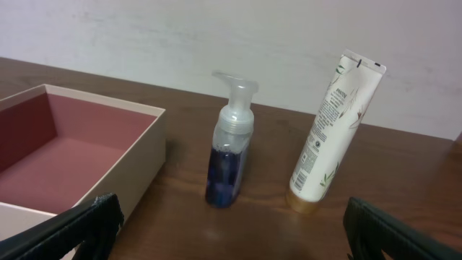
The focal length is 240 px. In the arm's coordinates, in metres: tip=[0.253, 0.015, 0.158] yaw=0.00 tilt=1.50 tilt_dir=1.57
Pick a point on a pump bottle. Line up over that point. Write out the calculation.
Pump bottle: pixel (229, 152)
Where the gripper would land: below the image
Error right in the image ≈ 0.006 m
Error up in the image ≈ 0.155 m
Image right, in the arm's axes = (cos(yaw), sin(yaw)) = (cos(0.00), sin(0.00)) = (1.000, 0.000)
Image up, in the arm's axes = (-sin(yaw), cos(yaw)) = (0.000, 1.000)
Move = error right · image right + error up · image up = 0.006 · (1.000, 0.000) + 0.155 · (0.000, 1.000) = (0.006, 0.155) m
New position = tip + move = (0.253, 0.015) + (0.006, 0.155) = (0.259, 0.170) m
Length of the move = √(0.006² + 0.155²) = 0.155 m
Lined up before moving (within 0.02 m)? 0.155 ≥ 0.02, so no
